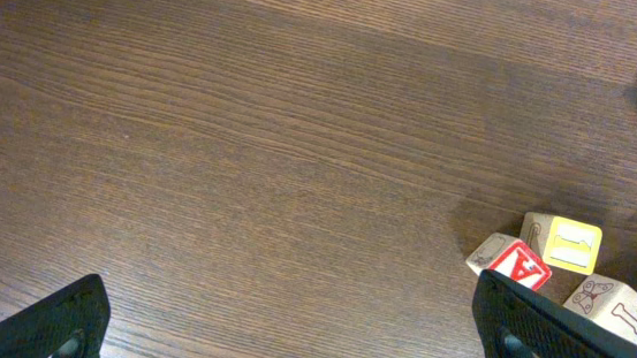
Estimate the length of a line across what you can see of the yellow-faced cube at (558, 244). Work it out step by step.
Real size ≈ 2.9 cm
Opposite edges: (553, 265), (565, 219)
Size in the image = √((565 - 553)² + (265 - 219)²) = 48 px
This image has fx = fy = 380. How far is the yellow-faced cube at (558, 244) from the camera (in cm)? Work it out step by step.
Distance = focal length × real size / size in the image = 380 × 2.9 / 48 = 23.0 cm
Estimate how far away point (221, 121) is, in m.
0.275
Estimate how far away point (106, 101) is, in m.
0.281
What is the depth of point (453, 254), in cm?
26.0
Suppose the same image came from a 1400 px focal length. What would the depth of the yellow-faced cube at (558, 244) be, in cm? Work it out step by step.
Distance = focal length × real size / size in the image = 1400 × 2.9 / 48 = 84.6 cm
